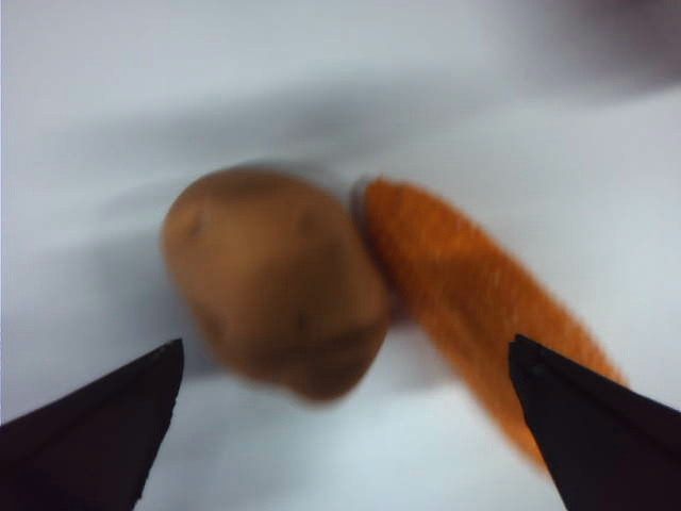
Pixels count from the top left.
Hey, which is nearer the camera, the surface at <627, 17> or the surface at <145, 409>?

surface at <145, 409>

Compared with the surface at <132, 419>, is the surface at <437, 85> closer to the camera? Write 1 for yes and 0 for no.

0

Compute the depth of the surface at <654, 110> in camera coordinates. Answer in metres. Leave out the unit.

0.223

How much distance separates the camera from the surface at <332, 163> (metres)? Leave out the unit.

0.211

